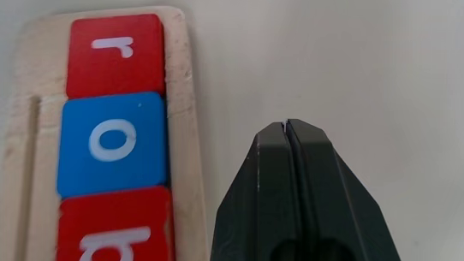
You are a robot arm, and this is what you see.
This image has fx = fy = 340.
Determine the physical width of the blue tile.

I'd estimate 31 millimeters.

